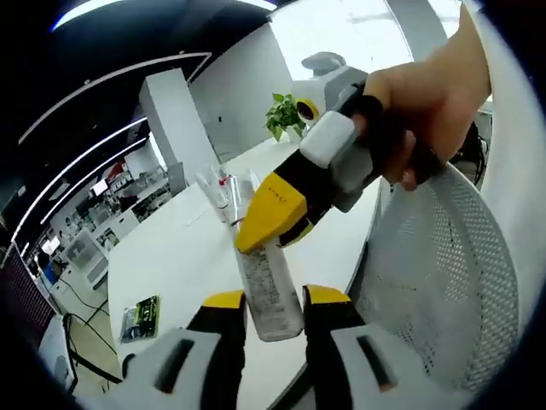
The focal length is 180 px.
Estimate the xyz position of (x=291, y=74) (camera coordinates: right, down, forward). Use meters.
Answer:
(0.231, -1.954, 2.174)

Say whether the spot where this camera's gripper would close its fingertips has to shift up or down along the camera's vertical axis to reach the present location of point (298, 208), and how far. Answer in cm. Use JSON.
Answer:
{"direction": "up", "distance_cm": 4.9}

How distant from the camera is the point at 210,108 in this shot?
3288 millimetres

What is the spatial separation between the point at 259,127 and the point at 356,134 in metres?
3.215

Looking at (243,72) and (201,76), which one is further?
(201,76)

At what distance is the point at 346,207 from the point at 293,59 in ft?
9.347

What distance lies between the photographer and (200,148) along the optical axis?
113.62 inches

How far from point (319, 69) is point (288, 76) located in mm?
2749

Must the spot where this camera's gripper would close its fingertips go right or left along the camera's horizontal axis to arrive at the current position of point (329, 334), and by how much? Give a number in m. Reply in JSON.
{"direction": "right", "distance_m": 0.025}

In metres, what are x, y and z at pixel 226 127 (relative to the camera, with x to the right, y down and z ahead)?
(-1.014, -1.597, 3.363)

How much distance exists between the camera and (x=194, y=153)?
2.813 m

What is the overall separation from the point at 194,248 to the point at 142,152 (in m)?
5.795

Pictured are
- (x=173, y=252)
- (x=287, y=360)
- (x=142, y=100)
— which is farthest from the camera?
(x=142, y=100)

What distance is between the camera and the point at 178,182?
6.772 feet

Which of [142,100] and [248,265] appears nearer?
[248,265]

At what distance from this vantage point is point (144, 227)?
0.817 meters

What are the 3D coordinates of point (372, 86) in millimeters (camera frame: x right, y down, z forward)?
(69, -84, 94)

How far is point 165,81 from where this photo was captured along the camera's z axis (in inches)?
83.32

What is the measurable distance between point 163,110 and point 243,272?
10.645 feet

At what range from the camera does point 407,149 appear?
104mm

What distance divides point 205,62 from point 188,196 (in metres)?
3.500

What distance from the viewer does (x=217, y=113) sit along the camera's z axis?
3.255 metres

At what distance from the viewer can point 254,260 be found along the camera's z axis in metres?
0.105

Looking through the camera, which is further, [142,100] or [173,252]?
[142,100]

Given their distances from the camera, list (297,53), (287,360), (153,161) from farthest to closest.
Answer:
(153,161) → (297,53) → (287,360)

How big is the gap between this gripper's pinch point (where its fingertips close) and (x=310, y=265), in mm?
194

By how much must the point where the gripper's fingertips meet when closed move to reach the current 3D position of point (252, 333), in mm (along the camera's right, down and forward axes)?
(-31, 139, 93)
